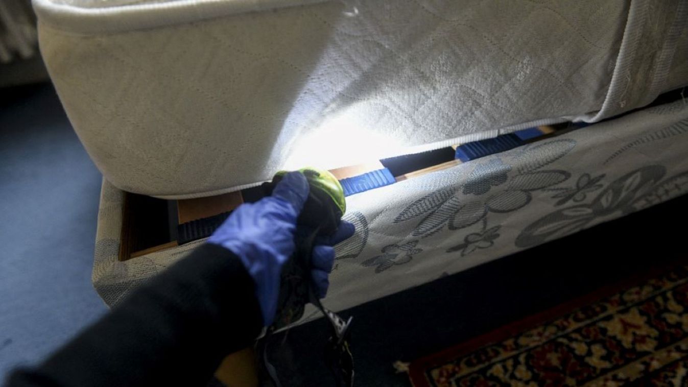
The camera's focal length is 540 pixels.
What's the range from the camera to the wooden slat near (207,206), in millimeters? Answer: about 670 millimetres
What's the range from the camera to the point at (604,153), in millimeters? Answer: about 736 millimetres
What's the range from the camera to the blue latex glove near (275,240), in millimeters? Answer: about 474 millimetres
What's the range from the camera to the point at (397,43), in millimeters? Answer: about 583 millimetres
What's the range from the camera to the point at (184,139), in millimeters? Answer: about 580 millimetres
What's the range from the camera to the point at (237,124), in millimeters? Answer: about 585 millimetres
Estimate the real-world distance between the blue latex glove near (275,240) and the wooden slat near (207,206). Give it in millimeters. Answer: about 225 millimetres
